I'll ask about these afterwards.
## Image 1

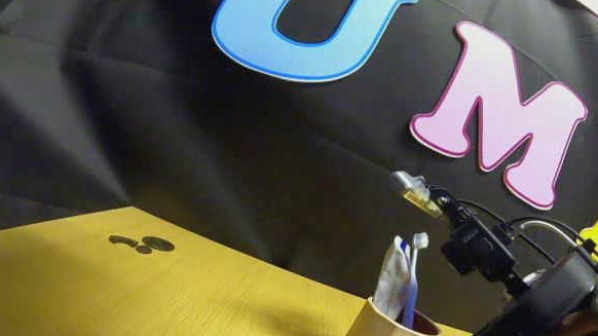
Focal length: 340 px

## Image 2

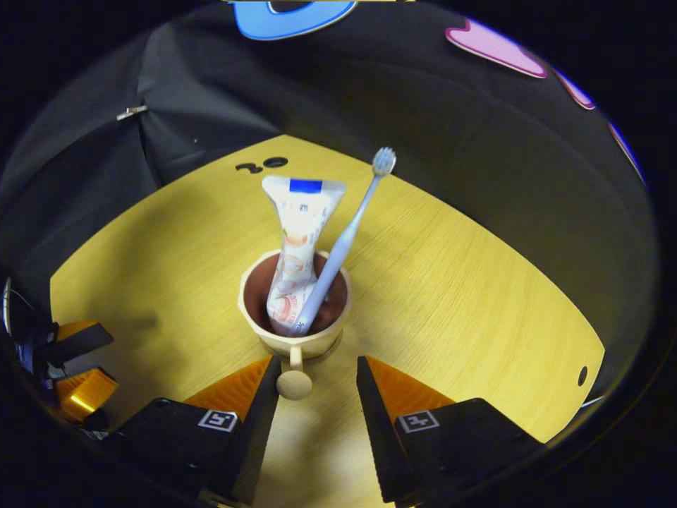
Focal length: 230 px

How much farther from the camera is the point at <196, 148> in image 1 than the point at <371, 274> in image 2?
288 mm.
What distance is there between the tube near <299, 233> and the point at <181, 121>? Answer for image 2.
757 mm.
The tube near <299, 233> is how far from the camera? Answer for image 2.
136 mm.
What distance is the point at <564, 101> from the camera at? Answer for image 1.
509 mm.
